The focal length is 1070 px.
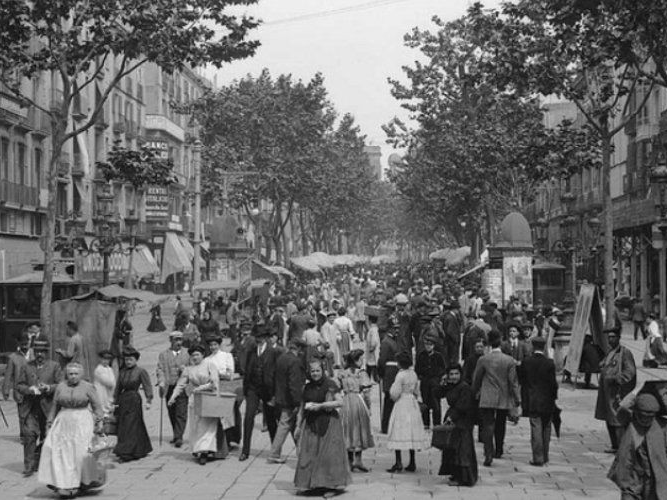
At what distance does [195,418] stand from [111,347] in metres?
8.68

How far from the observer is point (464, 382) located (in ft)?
40.1

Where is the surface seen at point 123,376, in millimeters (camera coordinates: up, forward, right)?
(-1614, 13679, -2679)

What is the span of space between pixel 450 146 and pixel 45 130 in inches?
674

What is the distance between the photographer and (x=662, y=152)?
789 inches

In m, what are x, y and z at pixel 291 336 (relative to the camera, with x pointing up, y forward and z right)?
(-1.83, 22.73, -0.89)

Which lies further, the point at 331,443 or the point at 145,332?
the point at 145,332

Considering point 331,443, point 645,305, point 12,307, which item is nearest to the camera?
point 331,443

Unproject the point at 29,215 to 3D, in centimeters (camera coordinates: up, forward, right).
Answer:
(141, 4377, -1242)

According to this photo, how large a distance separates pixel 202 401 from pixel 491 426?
358 centimetres

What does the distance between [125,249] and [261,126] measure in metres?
9.38

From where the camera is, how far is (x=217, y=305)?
33.4m

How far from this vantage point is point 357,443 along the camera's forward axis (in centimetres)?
1251

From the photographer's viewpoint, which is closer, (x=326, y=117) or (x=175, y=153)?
(x=326, y=117)

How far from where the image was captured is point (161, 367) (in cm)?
1531

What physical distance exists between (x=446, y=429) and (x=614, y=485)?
190cm

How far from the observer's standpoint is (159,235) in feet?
206

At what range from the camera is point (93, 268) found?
4778 centimetres

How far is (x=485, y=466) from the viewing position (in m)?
13.0

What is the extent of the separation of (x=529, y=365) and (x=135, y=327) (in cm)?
3181

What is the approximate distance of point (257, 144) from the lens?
180 feet

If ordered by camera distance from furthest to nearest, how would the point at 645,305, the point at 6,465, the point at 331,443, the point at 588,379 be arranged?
the point at 645,305 → the point at 588,379 → the point at 6,465 → the point at 331,443

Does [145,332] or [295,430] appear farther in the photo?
[145,332]
